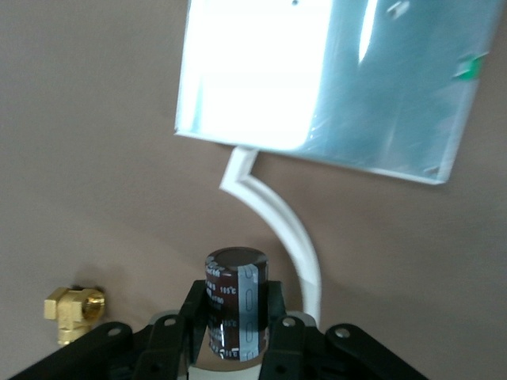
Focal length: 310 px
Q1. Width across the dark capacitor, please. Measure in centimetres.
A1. about 2.6 cm

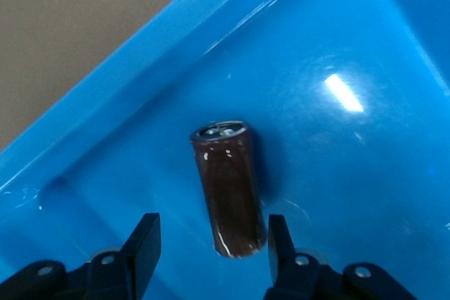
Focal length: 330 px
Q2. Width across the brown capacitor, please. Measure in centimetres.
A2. about 2.4 cm

